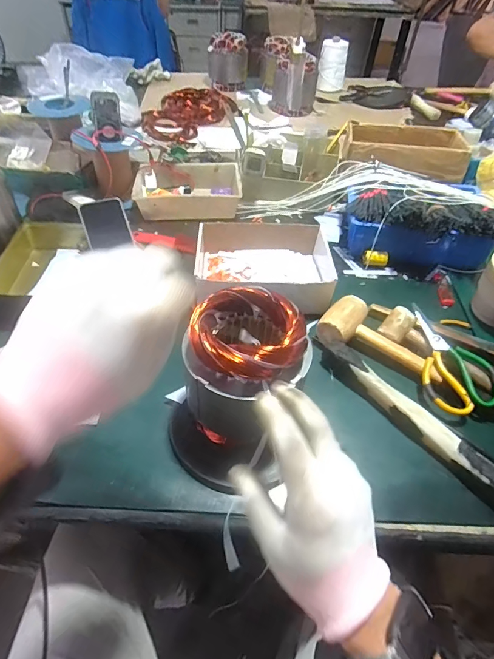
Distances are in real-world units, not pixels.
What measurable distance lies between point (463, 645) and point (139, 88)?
6.958 feet

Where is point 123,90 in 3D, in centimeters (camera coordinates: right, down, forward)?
(-41.0, -79.4, 126.7)

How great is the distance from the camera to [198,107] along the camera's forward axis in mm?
1360

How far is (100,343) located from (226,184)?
2.940ft

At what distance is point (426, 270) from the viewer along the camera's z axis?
82.9 cm

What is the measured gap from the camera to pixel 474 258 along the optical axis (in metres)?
0.801

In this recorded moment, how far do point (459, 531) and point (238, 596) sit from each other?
2.435 feet

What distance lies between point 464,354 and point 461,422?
10.3 centimetres

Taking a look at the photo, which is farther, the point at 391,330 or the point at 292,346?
the point at 391,330

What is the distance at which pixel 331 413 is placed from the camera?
562 millimetres

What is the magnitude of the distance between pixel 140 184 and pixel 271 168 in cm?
32.6

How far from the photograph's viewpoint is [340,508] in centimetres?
26.0

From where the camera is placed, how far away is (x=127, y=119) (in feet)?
4.042

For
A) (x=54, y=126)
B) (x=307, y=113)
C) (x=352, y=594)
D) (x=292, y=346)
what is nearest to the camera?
(x=352, y=594)

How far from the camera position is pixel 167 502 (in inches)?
18.40

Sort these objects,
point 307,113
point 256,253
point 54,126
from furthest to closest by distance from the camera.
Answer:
point 307,113, point 54,126, point 256,253

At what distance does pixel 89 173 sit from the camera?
94.4 cm

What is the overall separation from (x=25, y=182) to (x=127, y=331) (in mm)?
897

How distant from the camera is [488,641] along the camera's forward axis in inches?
36.12

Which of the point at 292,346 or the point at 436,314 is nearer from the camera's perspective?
the point at 292,346

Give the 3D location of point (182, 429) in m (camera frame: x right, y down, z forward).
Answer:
(-0.087, 0.136, 0.519)

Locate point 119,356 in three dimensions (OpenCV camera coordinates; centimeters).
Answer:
(-7.4, 1.6, 22.1)
